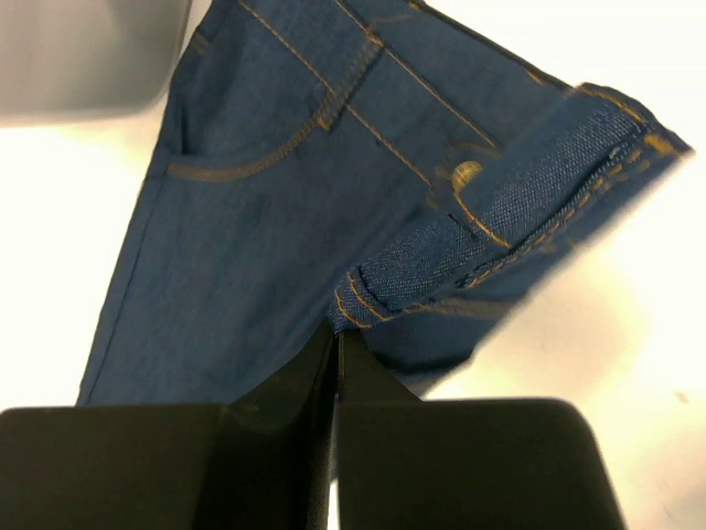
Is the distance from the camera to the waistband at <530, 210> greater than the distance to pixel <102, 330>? No
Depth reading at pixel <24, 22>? Approximately 18.8 centimetres
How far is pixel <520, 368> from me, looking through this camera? Approximately 26.9 centimetres
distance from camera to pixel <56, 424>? Approximately 3.3 centimetres
